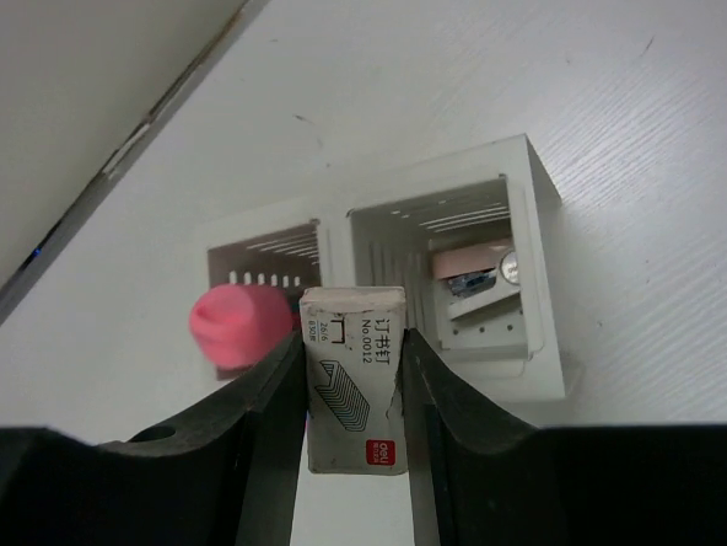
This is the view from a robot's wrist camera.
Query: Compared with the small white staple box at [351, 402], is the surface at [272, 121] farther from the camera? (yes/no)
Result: yes
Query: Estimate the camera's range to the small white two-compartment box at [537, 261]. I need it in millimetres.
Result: 189
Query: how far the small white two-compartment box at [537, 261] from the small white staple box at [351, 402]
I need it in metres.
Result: 0.099
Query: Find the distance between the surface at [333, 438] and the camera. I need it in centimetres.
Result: 13.7
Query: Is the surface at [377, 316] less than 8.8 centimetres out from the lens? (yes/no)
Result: no
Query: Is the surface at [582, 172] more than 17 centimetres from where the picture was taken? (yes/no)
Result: yes
